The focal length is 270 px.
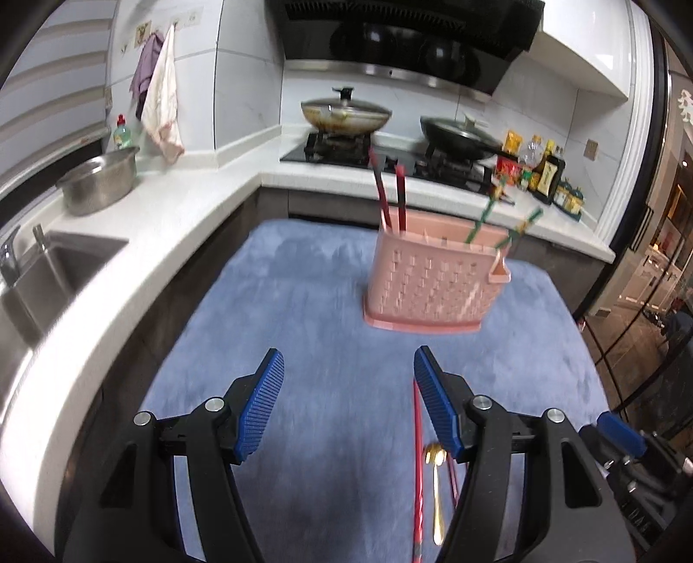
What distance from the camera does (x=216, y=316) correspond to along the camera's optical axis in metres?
0.340

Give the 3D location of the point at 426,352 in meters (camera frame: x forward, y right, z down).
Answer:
(0.111, 0.035, 0.031)

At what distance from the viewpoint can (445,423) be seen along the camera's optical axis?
0.242 feet

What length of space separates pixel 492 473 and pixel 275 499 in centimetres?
23.4

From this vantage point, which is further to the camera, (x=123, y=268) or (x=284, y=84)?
(x=284, y=84)

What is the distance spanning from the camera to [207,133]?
1.896ft

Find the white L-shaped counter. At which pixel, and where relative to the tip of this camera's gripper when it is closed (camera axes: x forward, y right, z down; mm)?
(143, 260), offset (187, -308, -66)

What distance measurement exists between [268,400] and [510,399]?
33.3 cm

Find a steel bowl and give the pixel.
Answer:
(100, 184)

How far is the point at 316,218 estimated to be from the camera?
0.737 m

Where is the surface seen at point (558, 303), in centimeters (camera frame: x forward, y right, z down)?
(45.1, 46.5, 4.9)

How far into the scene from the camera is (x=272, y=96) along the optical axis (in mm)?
885

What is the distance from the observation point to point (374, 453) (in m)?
0.231

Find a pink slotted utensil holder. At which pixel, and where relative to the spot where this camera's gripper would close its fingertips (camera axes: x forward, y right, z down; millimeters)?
(433,282), offset (176, 103, -33)

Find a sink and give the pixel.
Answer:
(39, 269)

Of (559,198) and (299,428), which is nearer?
(299,428)

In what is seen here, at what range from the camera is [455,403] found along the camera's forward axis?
3.02 inches

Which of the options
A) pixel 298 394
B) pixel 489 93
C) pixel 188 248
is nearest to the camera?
pixel 298 394

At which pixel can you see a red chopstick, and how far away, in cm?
(418, 468), 21.8 cm

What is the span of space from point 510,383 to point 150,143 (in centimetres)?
105.7

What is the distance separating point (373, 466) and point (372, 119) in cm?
86.7

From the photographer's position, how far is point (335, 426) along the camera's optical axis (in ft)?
0.825

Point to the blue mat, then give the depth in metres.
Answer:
[303,303], 0.380 metres
